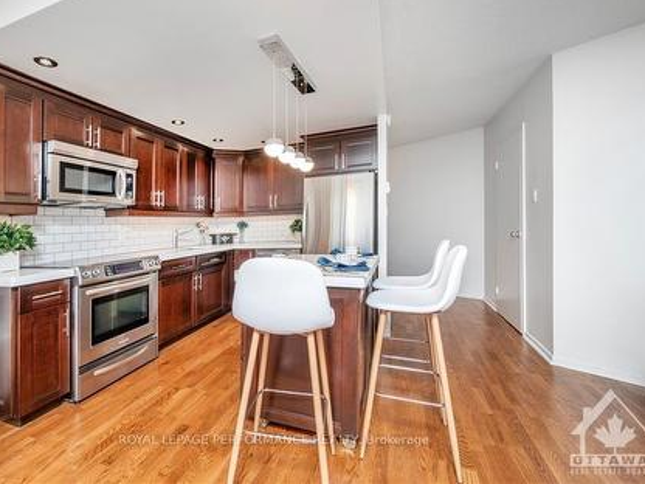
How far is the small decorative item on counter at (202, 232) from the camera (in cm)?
486.5
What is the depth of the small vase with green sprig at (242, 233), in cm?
509.0
